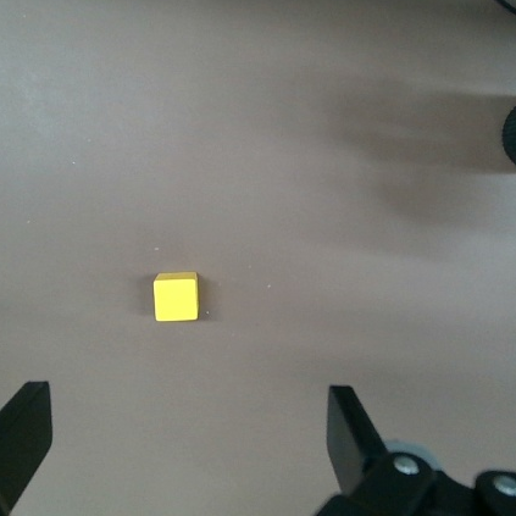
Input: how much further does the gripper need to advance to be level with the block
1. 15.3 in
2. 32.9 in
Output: 1.
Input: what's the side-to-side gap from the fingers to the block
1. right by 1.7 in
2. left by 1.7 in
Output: 2.
